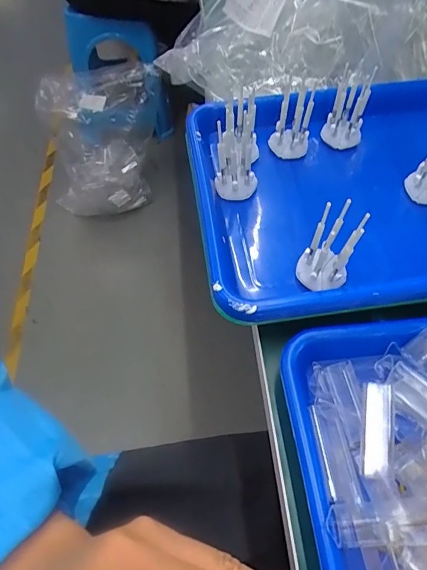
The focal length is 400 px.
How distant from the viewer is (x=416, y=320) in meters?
0.300

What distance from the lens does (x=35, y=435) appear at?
0.251m

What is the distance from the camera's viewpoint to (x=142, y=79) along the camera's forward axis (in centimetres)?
117.4

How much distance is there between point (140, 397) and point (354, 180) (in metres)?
1.171

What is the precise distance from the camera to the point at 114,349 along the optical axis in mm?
1322

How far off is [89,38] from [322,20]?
1.183 metres

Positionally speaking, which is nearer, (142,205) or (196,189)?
(196,189)

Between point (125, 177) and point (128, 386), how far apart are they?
2.299 ft

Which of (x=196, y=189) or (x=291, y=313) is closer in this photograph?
(x=291, y=313)

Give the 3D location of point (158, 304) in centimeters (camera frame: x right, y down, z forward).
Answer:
(-18.1, 6.3, 131.6)

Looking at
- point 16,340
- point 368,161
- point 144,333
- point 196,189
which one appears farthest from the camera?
point 144,333

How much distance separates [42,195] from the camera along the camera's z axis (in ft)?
4.999

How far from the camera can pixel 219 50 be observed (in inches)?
17.41

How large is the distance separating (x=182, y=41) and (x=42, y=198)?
1.256 meters

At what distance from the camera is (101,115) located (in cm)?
122.6

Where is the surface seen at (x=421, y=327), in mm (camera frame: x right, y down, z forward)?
(154, 32, 296)

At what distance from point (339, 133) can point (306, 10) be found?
0.135m

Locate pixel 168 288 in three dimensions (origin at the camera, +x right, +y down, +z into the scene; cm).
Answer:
(-14.7, 1.1, 130.7)

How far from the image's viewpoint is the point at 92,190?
1325 mm

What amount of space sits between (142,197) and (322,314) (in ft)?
3.777

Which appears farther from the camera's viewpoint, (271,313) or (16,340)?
(16,340)

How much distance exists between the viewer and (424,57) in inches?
19.09

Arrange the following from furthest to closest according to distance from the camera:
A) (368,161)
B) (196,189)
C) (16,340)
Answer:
(16,340) > (368,161) > (196,189)
